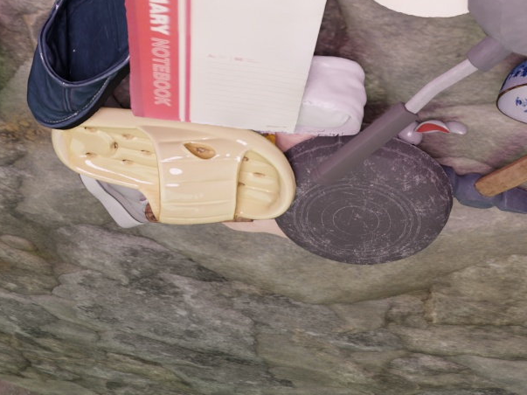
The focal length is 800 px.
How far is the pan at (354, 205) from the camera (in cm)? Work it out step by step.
Opposite edges: (275, 219), (448, 219)
Physical size parallel to the image plane ~ 19.1 cm
Size in the image = 448 - 275 = 173 px
Distance from the camera = focal length * physical size / size in the image = 800 * 19.1 / 173 = 88.3 cm
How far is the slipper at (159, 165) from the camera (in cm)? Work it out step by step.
Opposite edges: (53, 145), (296, 187)
Physical size parallel to the image plane ~ 24.7 cm
Size in the image = sqrt((296 - 53)**2 + (187 - 145)**2) = 247 px
Distance from the camera = focal length * physical size / size in the image = 800 * 24.7 / 247 = 80.0 cm
